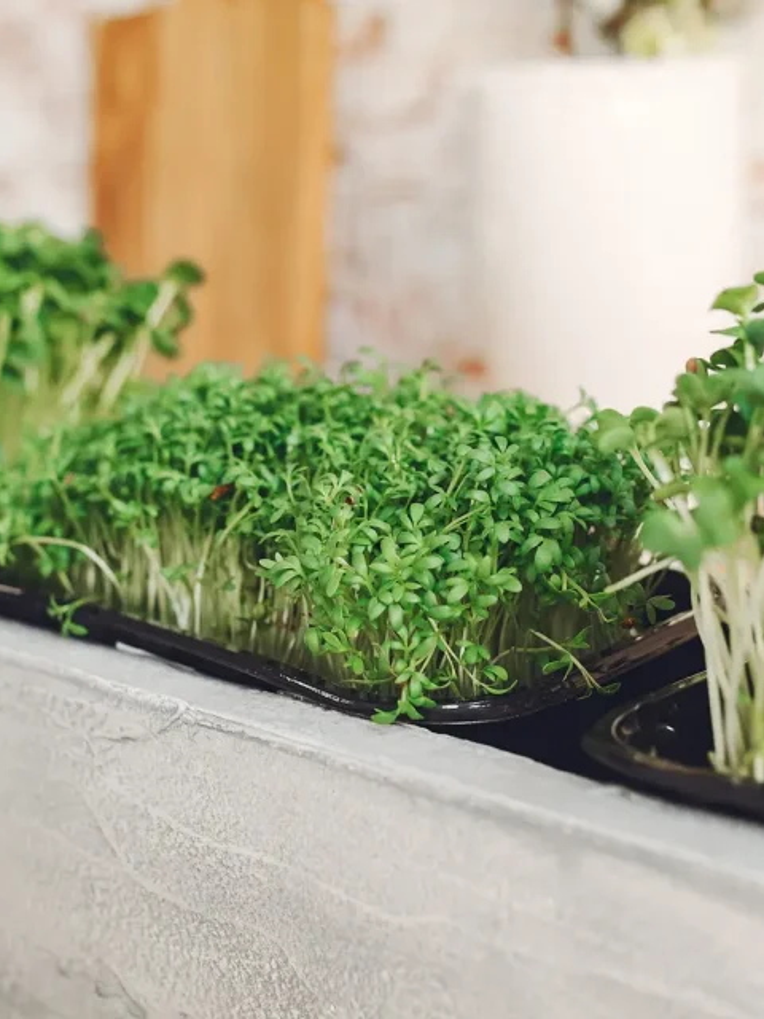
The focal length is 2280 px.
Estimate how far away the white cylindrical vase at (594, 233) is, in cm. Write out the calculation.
Opposite edges: (610, 60), (610, 408)
Real size ≈ 11.4 cm
Size in the image = 408 - 60 = 348 px
Distance = focal length * real size / size in the image = 2280 * 11.4 / 348 = 74.7 cm
